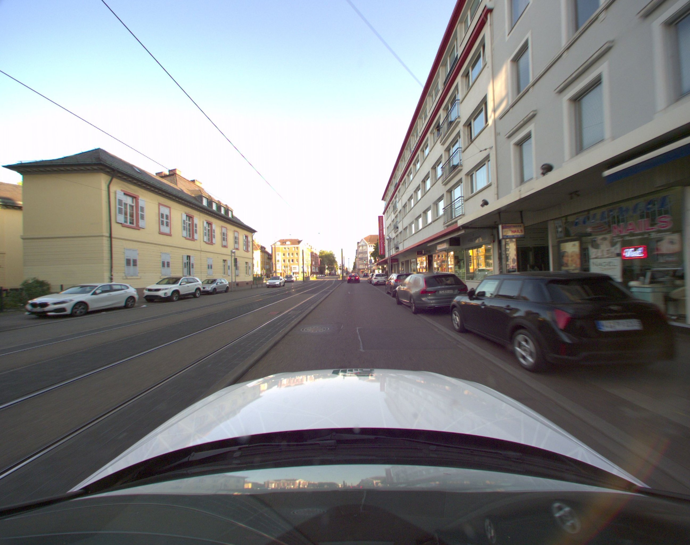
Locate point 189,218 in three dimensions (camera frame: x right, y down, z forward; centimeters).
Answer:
(-1657, -534, 2670)

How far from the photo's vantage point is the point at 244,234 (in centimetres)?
3946

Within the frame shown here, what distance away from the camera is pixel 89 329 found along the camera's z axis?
8645 mm

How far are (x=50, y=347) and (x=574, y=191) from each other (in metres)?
13.1

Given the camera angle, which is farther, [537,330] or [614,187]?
[614,187]

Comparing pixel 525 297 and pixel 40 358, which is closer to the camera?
pixel 525 297

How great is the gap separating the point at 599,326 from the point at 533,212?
7.25 meters

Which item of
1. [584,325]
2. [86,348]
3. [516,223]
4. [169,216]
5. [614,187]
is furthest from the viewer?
[169,216]

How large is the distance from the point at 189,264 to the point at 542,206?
29001 mm

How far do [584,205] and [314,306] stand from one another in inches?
387

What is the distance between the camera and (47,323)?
401 inches

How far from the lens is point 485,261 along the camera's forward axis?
513 inches

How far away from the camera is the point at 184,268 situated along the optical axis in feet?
82.7

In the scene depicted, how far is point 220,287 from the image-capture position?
2455cm

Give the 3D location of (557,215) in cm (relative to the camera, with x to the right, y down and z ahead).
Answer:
(655, -172, 813)

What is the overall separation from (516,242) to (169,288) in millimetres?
20238

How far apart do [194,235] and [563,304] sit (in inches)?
1204

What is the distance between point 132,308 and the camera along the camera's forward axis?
14840 mm

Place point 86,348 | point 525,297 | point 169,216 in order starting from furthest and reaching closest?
point 169,216 > point 86,348 > point 525,297

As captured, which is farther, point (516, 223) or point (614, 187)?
point (516, 223)

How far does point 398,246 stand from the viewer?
126 ft

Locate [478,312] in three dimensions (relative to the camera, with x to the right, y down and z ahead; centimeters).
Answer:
(264, 84, 530)

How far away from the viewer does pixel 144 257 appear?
2051cm
